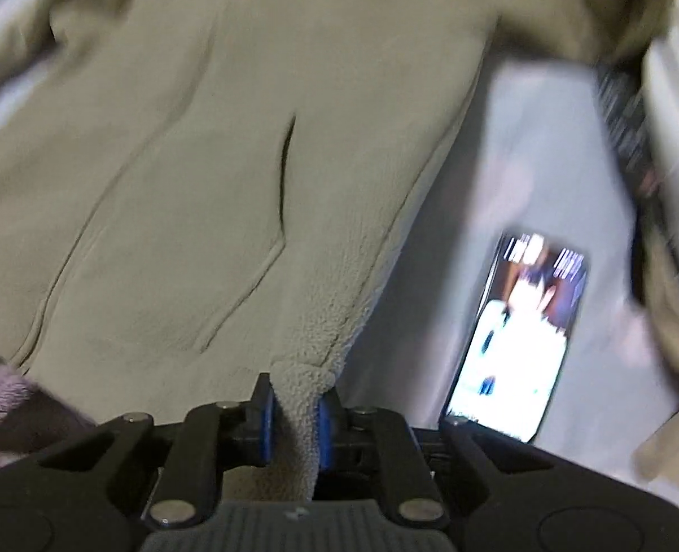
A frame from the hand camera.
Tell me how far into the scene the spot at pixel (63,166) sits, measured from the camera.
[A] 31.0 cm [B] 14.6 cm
[A] 31.0 cm
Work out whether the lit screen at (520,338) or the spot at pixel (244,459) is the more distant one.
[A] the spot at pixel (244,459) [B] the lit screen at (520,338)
[B] the lit screen at (520,338)
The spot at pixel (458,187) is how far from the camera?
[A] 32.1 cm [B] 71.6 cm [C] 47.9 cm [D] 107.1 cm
[A] 32.1 cm
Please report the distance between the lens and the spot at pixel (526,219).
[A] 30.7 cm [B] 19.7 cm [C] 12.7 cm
[A] 30.7 cm
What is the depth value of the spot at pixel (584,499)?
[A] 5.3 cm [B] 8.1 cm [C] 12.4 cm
[A] 5.3 cm
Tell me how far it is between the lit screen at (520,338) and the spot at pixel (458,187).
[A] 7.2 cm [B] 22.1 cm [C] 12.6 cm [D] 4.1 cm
[C] 12.6 cm
